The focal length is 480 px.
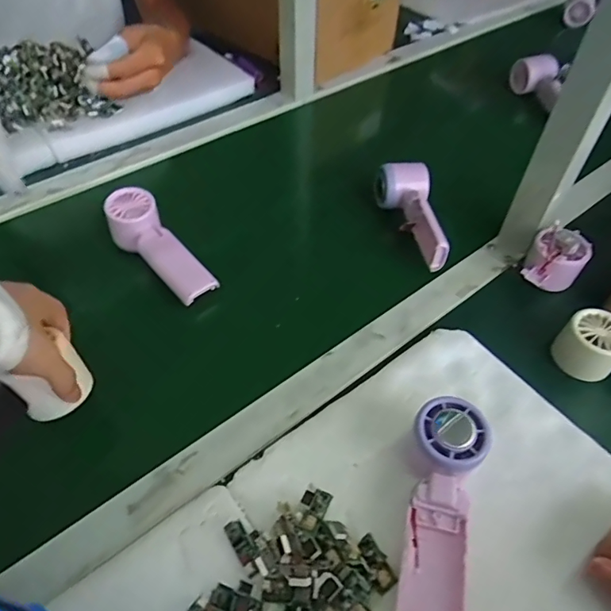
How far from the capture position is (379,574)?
32.7 centimetres

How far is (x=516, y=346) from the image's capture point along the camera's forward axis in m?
0.485

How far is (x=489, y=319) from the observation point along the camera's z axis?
20.00 inches

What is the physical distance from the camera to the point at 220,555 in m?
0.347

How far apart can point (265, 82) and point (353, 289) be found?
15.95 inches

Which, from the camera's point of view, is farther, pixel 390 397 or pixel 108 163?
pixel 108 163

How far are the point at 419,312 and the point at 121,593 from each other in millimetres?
361

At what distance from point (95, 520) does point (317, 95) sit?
66.7 cm

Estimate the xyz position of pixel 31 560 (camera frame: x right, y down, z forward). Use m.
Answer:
(-0.187, 0.174, 0.330)

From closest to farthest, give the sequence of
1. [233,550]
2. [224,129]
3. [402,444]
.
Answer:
[233,550], [402,444], [224,129]

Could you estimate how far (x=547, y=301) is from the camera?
519 mm

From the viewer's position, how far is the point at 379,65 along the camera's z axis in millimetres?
908

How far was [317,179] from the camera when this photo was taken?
848 millimetres

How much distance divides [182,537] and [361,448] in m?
0.155

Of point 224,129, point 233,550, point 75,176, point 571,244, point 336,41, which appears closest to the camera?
point 233,550

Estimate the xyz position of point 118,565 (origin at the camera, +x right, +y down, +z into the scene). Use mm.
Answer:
(-134, 187, 348)

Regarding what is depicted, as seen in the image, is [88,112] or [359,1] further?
[359,1]

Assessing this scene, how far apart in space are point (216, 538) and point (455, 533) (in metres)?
0.173

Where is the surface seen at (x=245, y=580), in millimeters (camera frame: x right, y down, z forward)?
(-42, 191, 336)

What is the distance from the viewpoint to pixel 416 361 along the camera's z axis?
1.523 feet

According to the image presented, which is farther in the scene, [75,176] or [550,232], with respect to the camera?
[75,176]

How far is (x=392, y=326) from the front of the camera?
1.645 ft

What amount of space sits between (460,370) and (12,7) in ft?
2.729
